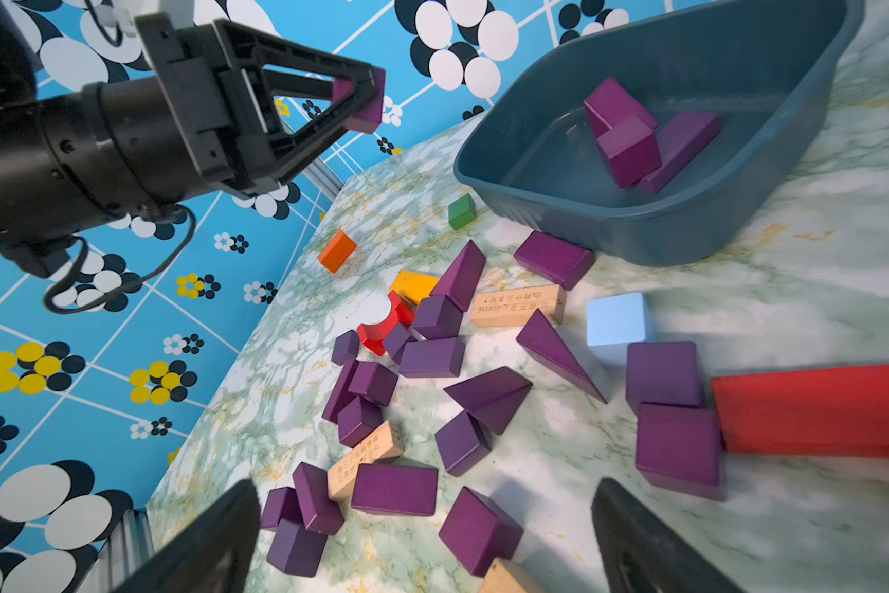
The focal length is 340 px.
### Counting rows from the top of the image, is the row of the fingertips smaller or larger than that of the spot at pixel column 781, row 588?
Smaller.

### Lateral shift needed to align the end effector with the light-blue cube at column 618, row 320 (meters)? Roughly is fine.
Right: 0.11 m.

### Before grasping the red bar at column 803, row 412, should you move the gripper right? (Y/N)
Y.

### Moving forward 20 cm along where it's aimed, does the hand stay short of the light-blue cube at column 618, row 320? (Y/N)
N.

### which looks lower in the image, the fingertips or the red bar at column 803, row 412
The fingertips.

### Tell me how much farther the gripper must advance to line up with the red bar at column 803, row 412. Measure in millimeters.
47 mm.

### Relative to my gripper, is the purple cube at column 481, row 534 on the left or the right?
Right.

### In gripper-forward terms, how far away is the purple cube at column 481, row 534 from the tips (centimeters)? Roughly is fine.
5 cm.

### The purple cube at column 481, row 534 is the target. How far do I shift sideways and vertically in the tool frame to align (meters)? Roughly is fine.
Right: 0.03 m and down: 0.09 m.

